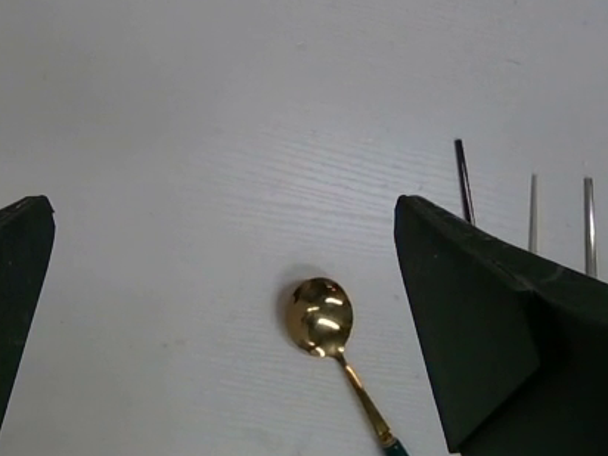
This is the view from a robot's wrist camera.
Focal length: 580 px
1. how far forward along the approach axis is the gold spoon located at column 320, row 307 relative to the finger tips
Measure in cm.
4.4
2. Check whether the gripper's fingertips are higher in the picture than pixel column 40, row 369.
yes
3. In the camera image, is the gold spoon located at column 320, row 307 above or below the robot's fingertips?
below
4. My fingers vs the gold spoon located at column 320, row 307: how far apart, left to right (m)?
0.048 right
